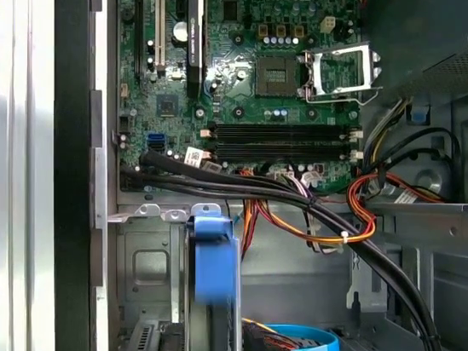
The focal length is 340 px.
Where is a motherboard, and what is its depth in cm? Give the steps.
Pixel: (214, 72)
Endpoints: (120, 90), (314, 91)
Span in pixels = √((314 - 120)² + (91 - 90)²) = 194 px
Actual span ≈ 19.4 cm
Distance from the camera = focal length · actual span / span in pixels = 340 · 19.4 / 194 = 34.0 cm
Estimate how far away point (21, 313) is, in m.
0.348
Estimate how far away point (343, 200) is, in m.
0.340
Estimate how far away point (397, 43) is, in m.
0.294
